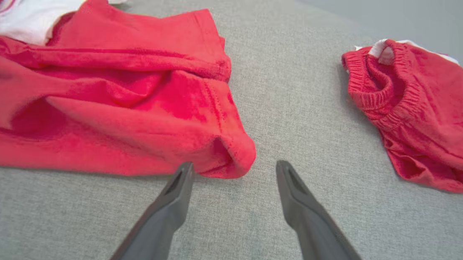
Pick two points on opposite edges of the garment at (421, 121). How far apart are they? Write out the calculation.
Physical span ≈ 16.6 cm
Endpoints: (389, 39), (449, 190)
Span in the image = √((449 − 389)² + (190 − 39)²) = 162 px
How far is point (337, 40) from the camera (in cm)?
29.0
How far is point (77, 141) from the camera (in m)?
0.148
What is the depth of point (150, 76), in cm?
17.5
